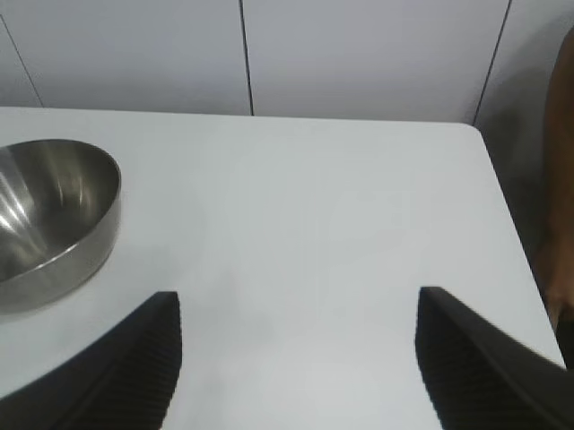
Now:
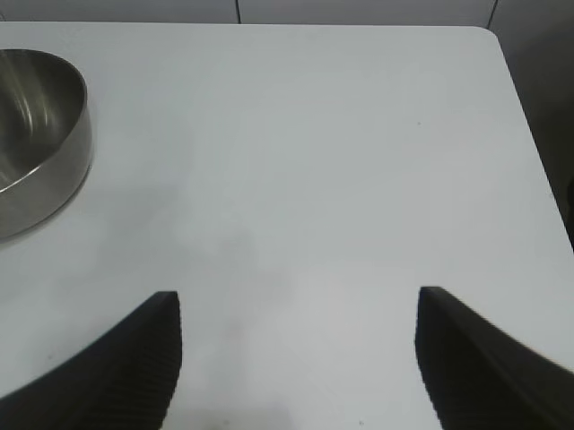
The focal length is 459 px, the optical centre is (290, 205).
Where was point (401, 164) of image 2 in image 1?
[394, 246]
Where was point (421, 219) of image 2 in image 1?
[413, 297]
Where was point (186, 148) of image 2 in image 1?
[202, 226]
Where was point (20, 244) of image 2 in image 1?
[50, 310]
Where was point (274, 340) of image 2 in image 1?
[277, 408]
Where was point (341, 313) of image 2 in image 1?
[339, 384]
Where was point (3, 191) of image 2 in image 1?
[47, 264]
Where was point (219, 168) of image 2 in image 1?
[231, 245]
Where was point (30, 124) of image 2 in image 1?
[61, 200]
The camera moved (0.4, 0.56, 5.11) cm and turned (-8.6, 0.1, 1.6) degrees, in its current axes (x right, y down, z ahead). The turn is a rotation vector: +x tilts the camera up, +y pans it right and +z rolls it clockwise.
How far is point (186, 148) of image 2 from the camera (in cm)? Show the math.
Match in image 1: (202, 226)
Lens distortion: small
With the camera's turn undone = (202, 226) rotated by (8.6, -0.1, -1.6) degrees = (200, 159)
Disparity in x = 200 - 186 = 14 px
Pixels from centre = 200 - 290 = -90 px
Depth = (focal length * move right - pixels from centre * move ahead) / disparity = (459 * 0.4 - (-90) * 5.11) / 14 = (183.6 - (-459.9)) / 14 = 643.5 / 14 = 46.0 cm
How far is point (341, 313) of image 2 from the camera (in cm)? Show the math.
Match in image 1: (339, 384)
Lens distortion: small
With the camera's turn undone = (339, 384) rotated by (8.6, -0.1, -1.6) degrees = (340, 307)
Disparity in y = 307 - 313 = -6 px, too small to triangulate
Depth ≈ 34.0 cm
